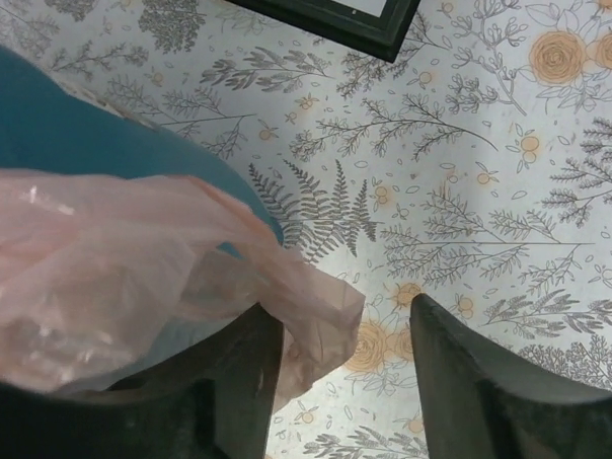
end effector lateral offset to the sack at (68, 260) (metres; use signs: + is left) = 0.049
